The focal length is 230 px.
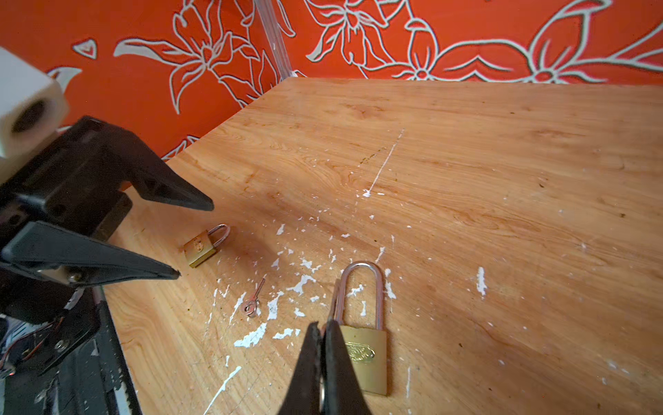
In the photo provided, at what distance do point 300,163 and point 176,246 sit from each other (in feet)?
0.833

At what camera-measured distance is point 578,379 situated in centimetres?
17.3

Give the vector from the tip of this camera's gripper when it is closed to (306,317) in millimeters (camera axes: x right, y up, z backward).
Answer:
(-17, -70, -162)

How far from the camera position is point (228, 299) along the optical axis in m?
0.298

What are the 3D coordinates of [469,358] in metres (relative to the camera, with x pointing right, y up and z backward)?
(0.124, -0.126, -0.197)

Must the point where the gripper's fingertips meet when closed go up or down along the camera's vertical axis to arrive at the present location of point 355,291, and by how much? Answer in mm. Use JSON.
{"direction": "down", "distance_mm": 46}

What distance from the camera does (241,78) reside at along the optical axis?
0.777 metres

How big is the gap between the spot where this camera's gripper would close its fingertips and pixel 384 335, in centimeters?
14.6

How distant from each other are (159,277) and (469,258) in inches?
11.33

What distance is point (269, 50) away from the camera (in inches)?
32.30

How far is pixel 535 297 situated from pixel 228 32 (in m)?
0.889

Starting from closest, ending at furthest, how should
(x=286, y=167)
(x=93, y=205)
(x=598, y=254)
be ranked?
(x=93, y=205), (x=598, y=254), (x=286, y=167)

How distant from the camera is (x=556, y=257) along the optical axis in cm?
23.1

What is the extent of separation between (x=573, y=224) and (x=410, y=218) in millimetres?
164

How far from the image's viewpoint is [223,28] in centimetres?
69.6

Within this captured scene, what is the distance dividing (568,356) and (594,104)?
37.7cm

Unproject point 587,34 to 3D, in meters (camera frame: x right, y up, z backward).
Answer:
(0.430, 0.251, -0.378)

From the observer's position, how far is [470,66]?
507mm

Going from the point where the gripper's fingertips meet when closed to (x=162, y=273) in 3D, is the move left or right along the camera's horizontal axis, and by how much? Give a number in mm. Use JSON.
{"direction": "left", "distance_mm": 109}

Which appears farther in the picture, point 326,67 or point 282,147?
point 326,67

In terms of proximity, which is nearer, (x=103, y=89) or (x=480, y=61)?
(x=480, y=61)

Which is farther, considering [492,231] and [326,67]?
[326,67]

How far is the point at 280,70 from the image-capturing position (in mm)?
866

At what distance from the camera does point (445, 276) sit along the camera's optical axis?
0.808 ft

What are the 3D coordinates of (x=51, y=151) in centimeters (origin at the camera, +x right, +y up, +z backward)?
(-18.7, 3.1, -16.0)

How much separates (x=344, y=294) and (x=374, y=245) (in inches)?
2.71

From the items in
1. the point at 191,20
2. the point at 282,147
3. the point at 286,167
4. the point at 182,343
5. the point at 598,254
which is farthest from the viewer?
the point at 191,20
